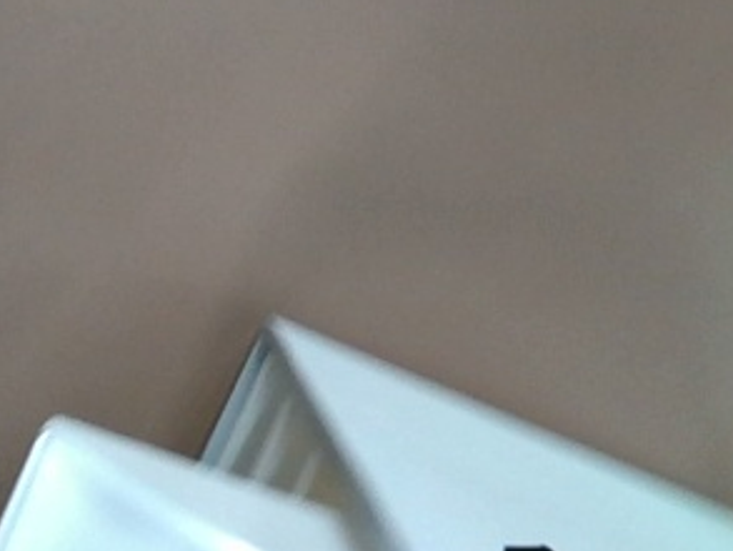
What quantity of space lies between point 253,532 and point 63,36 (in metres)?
0.296

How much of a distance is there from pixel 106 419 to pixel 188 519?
26.3 cm

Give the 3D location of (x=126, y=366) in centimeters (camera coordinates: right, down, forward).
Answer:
(-13.3, 5.0, 52.8)

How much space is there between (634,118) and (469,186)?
105mm

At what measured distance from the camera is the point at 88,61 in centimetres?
48.4

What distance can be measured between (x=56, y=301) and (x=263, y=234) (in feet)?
0.386

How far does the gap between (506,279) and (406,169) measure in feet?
0.295

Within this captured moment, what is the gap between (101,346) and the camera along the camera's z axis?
0.522 m

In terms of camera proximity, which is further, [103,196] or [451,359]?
[451,359]

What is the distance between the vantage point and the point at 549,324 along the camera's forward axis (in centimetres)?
58.5

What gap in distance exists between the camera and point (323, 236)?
21.18 inches

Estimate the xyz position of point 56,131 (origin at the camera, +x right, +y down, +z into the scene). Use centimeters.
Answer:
(-16.1, -7.5, 48.8)

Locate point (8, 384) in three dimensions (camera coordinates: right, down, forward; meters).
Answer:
(-0.194, 0.059, 0.514)

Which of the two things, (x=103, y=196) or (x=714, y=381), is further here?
(x=714, y=381)

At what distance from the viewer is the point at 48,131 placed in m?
0.487

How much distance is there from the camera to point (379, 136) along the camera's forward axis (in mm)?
532

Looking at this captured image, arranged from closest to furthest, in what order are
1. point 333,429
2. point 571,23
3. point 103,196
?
point 333,429 → point 103,196 → point 571,23

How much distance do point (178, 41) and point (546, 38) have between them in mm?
204

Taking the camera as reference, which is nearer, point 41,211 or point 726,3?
point 41,211

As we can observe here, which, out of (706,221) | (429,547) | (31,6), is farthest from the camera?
(706,221)

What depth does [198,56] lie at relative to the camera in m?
0.497

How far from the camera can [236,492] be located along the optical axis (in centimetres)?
31.9

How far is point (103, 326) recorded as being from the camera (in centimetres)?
51.9
